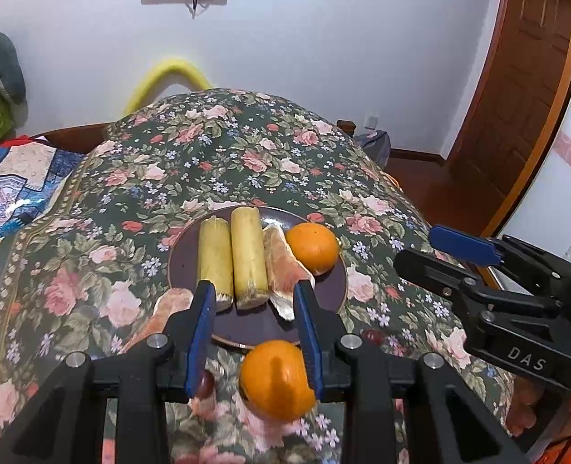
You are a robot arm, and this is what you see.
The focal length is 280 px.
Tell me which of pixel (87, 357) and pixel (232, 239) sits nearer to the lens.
pixel (87, 357)
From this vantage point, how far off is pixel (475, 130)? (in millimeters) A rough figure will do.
1696
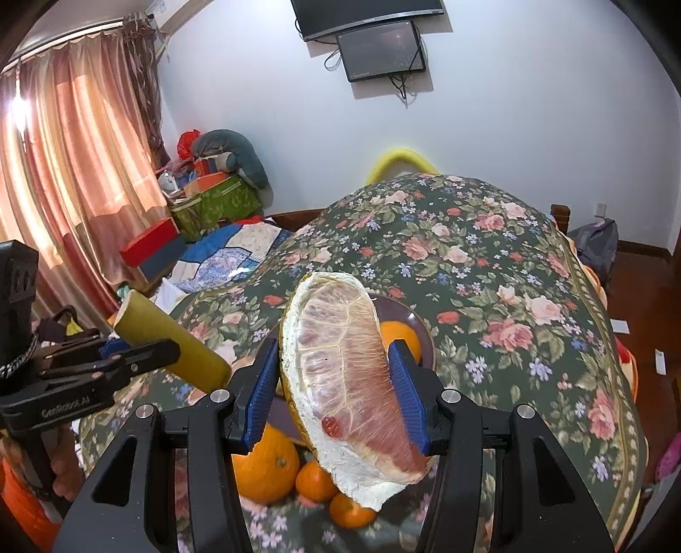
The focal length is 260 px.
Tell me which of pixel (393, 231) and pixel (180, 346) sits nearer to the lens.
pixel (180, 346)
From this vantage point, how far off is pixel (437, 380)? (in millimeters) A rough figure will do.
85
